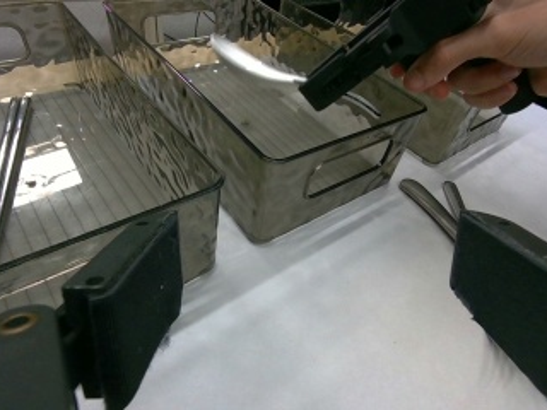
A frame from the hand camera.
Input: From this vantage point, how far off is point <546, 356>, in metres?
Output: 0.066 metres
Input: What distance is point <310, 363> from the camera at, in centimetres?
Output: 20.5 centimetres
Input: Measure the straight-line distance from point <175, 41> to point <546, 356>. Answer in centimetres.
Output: 42.3 centimetres
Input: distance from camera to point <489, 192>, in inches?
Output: 13.5 inches
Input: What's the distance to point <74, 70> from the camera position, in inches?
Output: 13.9 inches
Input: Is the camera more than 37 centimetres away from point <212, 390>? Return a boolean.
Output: False
